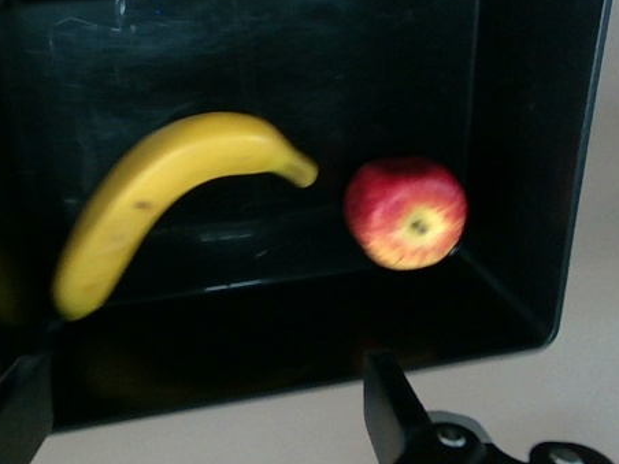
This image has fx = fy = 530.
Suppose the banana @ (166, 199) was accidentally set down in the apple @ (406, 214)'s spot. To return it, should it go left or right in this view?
left

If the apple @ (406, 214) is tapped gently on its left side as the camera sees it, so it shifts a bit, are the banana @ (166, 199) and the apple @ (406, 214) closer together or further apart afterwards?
further apart

